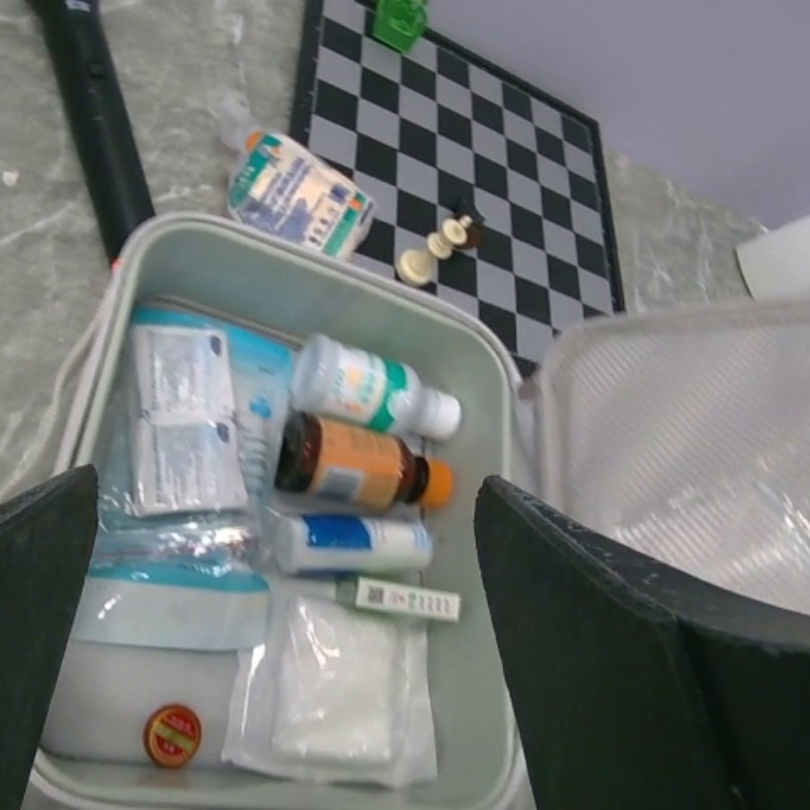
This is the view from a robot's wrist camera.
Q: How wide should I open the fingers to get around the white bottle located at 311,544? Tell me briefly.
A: The white bottle located at 311,544: about 2.7 cm.
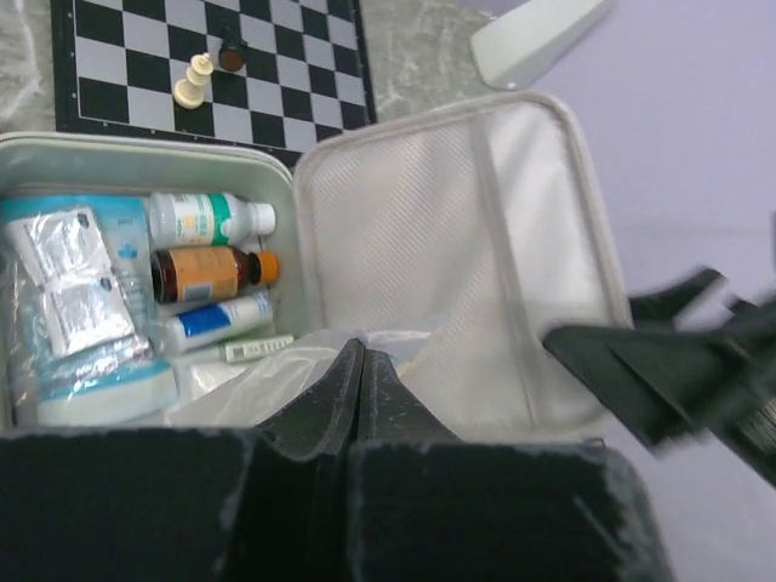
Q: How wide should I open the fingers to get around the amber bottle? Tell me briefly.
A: The amber bottle: about 4.3 cm.
